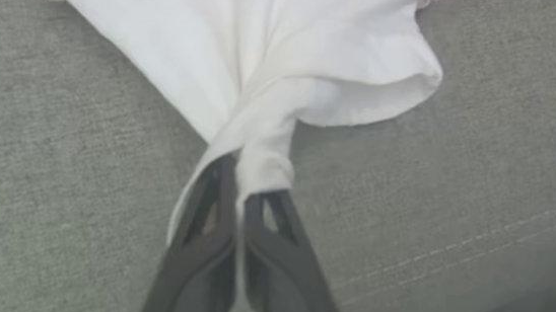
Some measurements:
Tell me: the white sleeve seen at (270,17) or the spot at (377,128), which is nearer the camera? The white sleeve seen at (270,17).
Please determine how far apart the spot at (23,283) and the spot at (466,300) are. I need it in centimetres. About 15.5 cm.
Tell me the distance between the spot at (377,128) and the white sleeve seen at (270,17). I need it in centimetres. About 5.6 cm.
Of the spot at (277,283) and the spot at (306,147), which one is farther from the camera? The spot at (306,147).
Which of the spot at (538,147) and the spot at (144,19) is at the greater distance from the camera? The spot at (538,147).
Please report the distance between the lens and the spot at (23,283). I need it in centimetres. About 13.7 cm.
